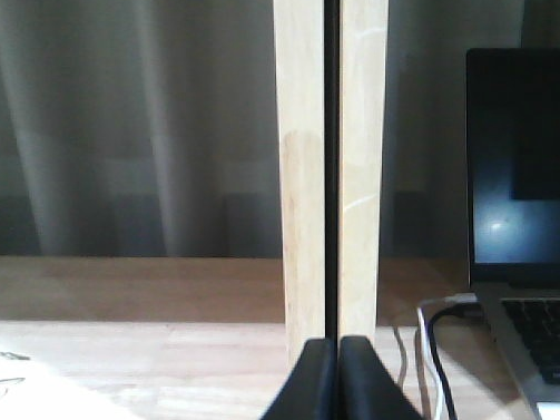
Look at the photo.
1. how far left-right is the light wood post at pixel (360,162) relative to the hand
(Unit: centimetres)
Right by 1.1 cm.
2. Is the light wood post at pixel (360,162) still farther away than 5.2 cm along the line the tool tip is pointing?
Yes.
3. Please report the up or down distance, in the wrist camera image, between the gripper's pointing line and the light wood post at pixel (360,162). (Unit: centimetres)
Up by 2.8 cm.
